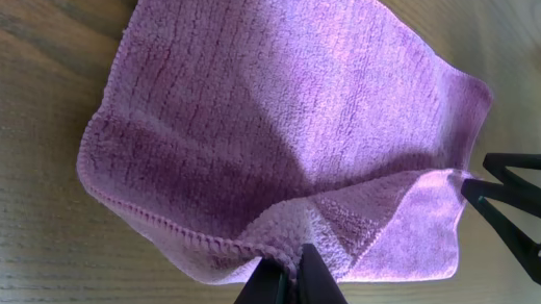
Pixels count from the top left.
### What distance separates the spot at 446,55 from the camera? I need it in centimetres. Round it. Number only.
31

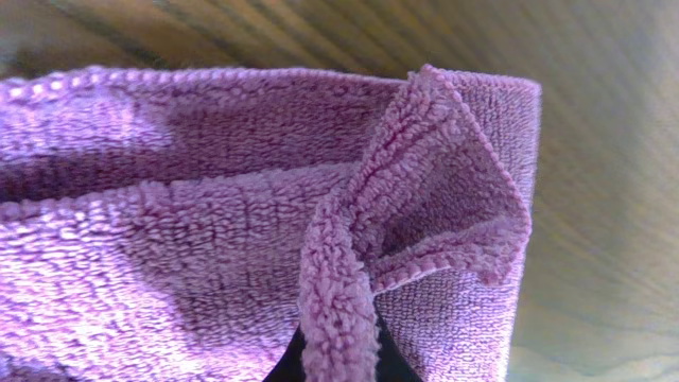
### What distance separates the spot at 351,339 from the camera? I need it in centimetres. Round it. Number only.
7

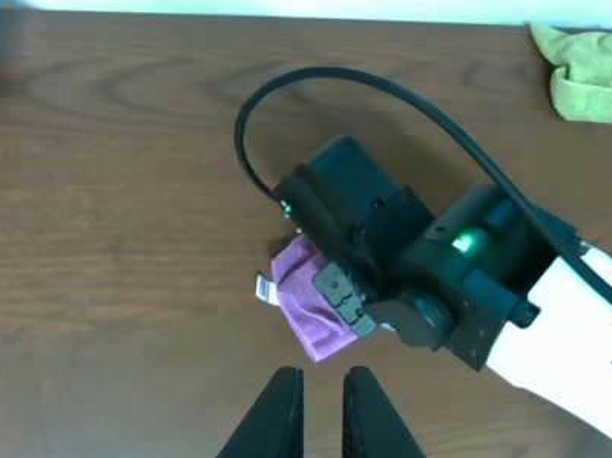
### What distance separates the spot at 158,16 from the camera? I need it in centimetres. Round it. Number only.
57

